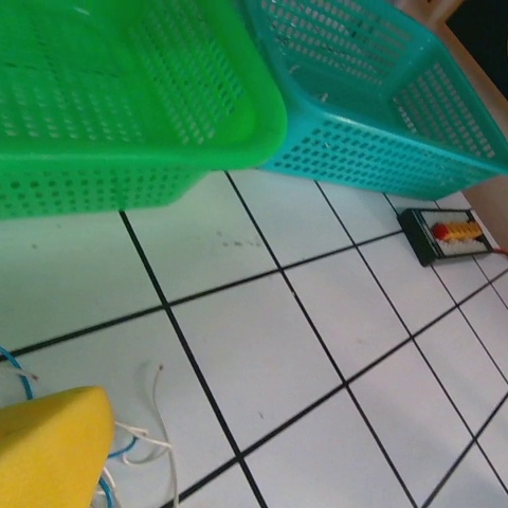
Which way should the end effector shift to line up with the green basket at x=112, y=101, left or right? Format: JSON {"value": "left"}
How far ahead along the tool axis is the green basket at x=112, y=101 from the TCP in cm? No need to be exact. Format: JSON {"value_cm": 26}
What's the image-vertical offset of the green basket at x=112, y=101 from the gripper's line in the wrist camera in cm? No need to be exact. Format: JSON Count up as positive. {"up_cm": 4}
